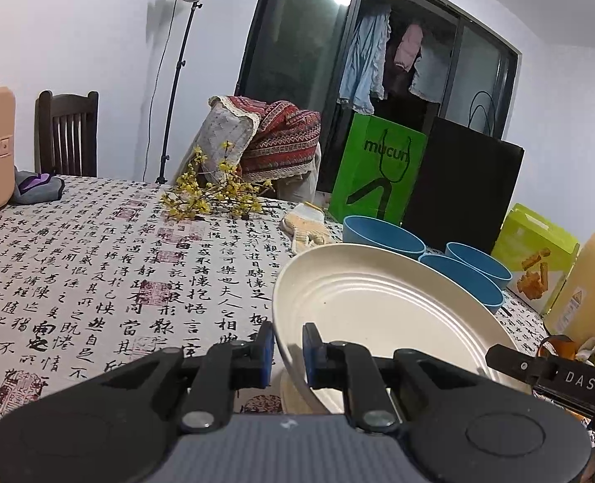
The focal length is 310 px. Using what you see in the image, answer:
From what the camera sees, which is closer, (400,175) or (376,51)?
(400,175)

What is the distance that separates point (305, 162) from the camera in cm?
129.0

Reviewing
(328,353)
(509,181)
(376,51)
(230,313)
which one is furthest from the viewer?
(376,51)

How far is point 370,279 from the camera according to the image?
24.9 centimetres

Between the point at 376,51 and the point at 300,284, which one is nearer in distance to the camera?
the point at 300,284

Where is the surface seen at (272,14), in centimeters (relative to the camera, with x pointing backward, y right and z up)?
(-176.0, -16.5, 161.4)

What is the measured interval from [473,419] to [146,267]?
0.42 metres

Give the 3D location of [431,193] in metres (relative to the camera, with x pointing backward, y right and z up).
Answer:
(-0.750, 0.351, 0.127)

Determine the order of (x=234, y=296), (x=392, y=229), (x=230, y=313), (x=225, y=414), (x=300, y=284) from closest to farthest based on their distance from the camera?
(x=225, y=414) → (x=300, y=284) → (x=230, y=313) → (x=234, y=296) → (x=392, y=229)

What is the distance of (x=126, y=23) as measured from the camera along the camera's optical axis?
1069mm

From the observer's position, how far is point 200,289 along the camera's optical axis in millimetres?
375

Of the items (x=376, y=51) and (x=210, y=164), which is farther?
(x=376, y=51)

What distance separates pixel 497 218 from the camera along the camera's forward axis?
2.244 feet

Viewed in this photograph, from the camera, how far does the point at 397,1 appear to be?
6.972 ft

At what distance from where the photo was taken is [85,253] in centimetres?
37.2

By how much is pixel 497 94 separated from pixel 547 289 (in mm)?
2724

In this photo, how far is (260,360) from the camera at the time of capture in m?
0.10

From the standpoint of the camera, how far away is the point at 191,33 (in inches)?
58.43

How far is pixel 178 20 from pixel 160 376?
202.7cm

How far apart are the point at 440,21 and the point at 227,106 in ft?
7.92

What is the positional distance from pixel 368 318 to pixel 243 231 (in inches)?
15.94

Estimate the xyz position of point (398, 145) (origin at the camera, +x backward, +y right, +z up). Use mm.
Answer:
(-713, 249, 237)

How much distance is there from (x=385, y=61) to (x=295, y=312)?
3.12 m
